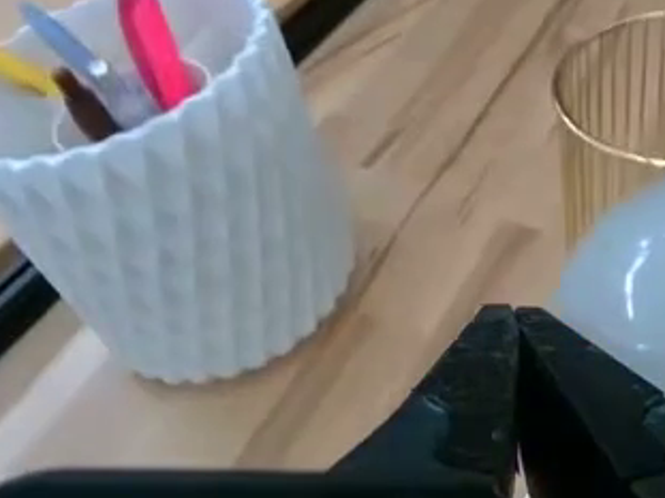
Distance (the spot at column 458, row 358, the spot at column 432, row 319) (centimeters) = 20
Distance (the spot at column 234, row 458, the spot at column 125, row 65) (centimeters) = 15
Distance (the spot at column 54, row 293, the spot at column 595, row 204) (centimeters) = 26
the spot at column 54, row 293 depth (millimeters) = 350
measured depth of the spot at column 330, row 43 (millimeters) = 464
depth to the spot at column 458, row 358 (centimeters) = 8
